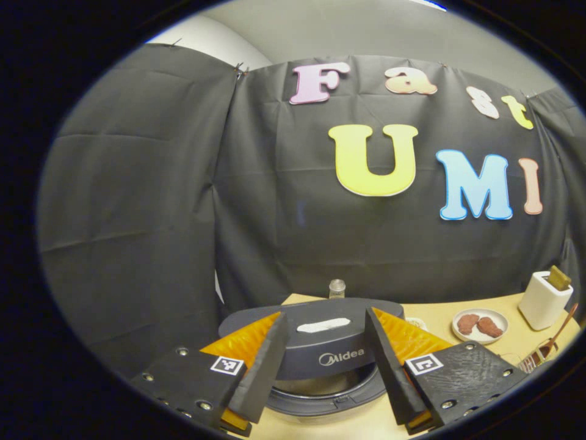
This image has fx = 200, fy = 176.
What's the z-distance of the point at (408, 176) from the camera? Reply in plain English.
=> From the lens, the point at (408, 176) is about 63.2 centimetres away.
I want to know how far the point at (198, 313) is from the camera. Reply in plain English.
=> Seen from the camera, the point at (198, 313) lies at a depth of 78.8 centimetres.
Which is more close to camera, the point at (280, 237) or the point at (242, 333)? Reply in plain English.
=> Between the point at (280, 237) and the point at (242, 333), the one that comes first in depth is the point at (242, 333).
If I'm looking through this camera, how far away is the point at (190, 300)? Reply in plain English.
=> The depth at the point at (190, 300) is 76.7 centimetres.
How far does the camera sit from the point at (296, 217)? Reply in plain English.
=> In camera coordinates, the point at (296, 217) has a depth of 79.8 centimetres.
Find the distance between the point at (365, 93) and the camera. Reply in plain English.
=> The point at (365, 93) lies at roughly 70.2 centimetres from the camera.
